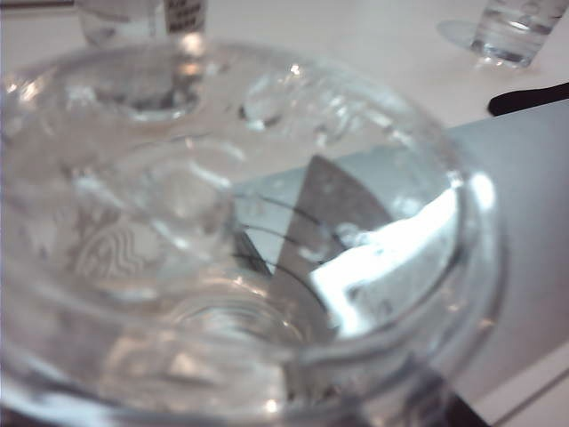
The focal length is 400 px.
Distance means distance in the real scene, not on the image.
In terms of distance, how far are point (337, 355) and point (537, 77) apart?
1.336 ft

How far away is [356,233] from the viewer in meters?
0.23

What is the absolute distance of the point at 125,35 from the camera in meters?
0.23

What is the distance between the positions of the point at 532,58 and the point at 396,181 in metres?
0.29

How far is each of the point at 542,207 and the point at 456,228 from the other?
0.147ft

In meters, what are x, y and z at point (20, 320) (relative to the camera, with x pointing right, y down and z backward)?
(-0.117, 0.046, -0.175)

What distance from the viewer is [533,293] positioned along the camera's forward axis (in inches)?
6.93

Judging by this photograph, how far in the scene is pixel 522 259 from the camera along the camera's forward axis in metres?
0.19

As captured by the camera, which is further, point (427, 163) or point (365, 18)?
point (365, 18)

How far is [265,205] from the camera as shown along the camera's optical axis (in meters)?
0.24

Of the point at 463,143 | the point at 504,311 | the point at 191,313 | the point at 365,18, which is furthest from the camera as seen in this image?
the point at 365,18

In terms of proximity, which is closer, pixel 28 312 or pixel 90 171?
pixel 28 312

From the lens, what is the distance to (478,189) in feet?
0.82

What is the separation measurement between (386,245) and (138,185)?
15.1 centimetres

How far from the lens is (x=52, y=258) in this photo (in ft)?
0.67

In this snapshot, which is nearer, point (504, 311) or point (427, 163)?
point (504, 311)

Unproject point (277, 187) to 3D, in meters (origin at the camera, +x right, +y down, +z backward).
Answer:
(-0.009, -0.017, -0.252)

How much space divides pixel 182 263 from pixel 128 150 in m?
0.10

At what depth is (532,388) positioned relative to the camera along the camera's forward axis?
0.474ft

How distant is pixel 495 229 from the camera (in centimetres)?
21.9

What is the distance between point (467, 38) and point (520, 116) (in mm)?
238

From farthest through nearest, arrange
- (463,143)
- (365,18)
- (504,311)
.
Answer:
1. (365,18)
2. (463,143)
3. (504,311)

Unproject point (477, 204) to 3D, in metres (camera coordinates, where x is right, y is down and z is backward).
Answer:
(0.112, -0.006, -0.244)
